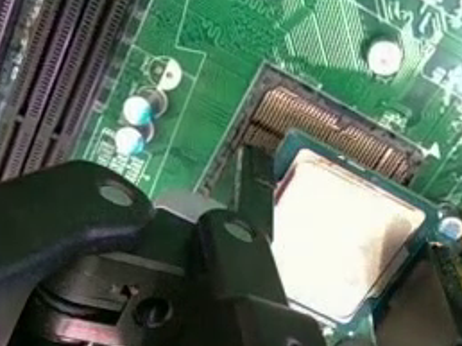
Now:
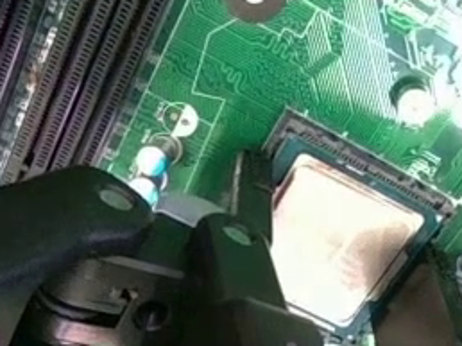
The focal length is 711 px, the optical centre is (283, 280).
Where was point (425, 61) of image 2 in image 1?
[393, 15]
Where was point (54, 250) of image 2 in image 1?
on the gripper
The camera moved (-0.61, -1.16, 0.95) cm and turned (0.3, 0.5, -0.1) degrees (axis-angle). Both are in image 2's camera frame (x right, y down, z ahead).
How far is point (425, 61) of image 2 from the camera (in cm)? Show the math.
In image 1: (393, 15)
Lens distortion: small
Corrected for the turn = (393, 15) rotated by (-0.3, -0.5, 0.1) degrees = (387, 20)
Disparity in y = 20 − 61 = -41 px
Pixels from centre = 20 − 280 = -260 px
Depth = (focal length × move down − pixels from centre × move ahead) / disparity = (711 × (-1.16) − (-260) × 0.95) / (-41) = (-824.76 − (-247)) / (-41) = -577.76 / (-41) = 14.1 cm
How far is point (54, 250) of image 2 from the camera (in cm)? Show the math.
In image 1: it moves with the camera, so can't triangulate
Depth by eye ≈ 9.2 cm
